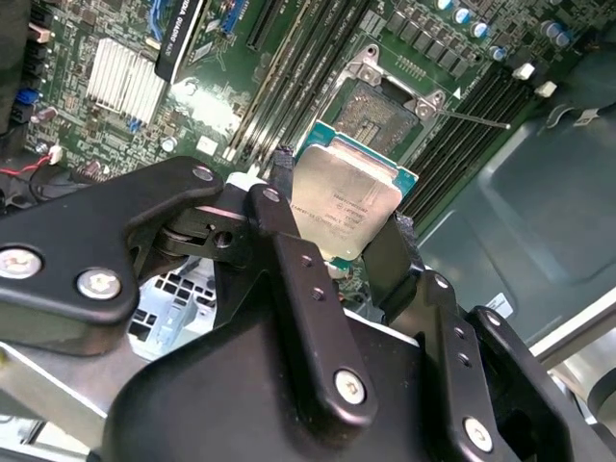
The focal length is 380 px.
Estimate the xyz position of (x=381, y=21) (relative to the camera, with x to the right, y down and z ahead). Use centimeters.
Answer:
(4.7, -12.9, 23.5)

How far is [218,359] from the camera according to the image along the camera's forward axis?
0.06m

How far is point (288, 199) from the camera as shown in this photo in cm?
11.8

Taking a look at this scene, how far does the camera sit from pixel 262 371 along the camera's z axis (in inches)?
2.54

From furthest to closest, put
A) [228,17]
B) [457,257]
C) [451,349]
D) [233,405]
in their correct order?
1. [457,257]
2. [228,17]
3. [451,349]
4. [233,405]

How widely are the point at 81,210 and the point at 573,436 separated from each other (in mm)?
111

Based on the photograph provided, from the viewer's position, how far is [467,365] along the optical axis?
8.5 cm

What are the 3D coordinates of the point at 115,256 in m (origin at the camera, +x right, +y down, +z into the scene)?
(-0.034, 0.005, 0.067)

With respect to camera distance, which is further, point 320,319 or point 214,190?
point 214,190

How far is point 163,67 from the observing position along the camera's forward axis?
19.0 centimetres

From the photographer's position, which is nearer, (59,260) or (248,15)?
(59,260)

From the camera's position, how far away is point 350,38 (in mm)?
240

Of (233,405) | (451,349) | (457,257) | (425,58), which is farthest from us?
(457,257)

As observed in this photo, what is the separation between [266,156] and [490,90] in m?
0.16

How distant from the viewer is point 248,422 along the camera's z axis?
56mm

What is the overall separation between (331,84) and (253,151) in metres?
0.07

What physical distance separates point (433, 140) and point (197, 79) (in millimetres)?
170

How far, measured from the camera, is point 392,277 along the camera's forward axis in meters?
0.13

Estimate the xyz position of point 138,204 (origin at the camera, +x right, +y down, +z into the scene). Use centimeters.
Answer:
(-3.6, -0.5, 8.1)

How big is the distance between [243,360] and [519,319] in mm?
186

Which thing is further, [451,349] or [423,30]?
[423,30]

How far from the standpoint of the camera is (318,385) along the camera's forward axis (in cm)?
5.9

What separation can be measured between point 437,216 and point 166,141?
0.717ft
